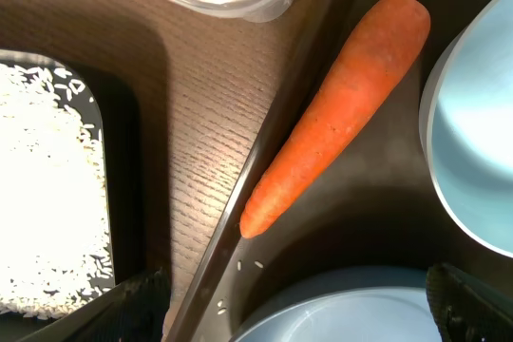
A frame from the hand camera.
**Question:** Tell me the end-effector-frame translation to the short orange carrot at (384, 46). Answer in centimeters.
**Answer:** Move 3.6 cm right, 6.3 cm up and 6.4 cm forward.

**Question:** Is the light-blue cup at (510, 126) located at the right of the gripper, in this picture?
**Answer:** Yes.

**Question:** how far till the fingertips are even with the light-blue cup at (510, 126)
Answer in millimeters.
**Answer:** Looks like 83 mm.

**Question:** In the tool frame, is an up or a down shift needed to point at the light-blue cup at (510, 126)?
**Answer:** In the gripper's own frame, pointing straight at the light-blue cup at (510, 126) requires the gripper to move up.

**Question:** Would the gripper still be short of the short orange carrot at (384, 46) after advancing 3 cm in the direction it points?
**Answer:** Yes.

